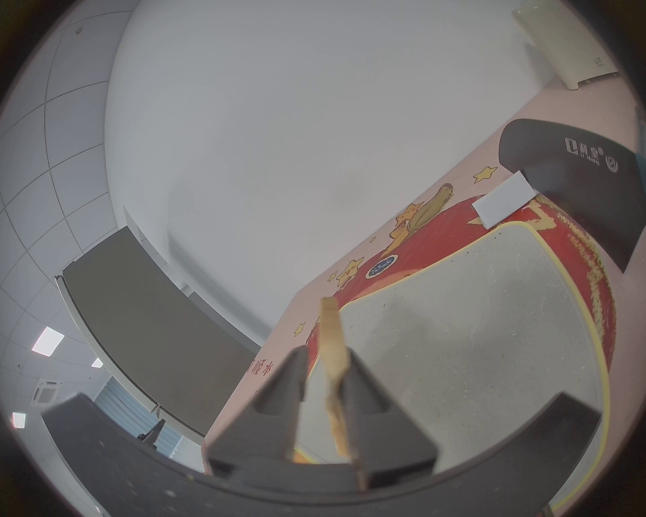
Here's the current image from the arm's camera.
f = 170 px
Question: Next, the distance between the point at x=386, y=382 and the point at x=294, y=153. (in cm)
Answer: 47.1

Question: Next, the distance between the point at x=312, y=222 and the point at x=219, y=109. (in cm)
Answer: 45.7

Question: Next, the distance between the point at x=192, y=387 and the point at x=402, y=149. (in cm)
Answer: 108.9

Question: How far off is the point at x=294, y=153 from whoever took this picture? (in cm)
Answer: 39.5

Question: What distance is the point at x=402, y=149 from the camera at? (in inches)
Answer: 12.2

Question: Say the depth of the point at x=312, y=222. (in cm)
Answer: 48.9

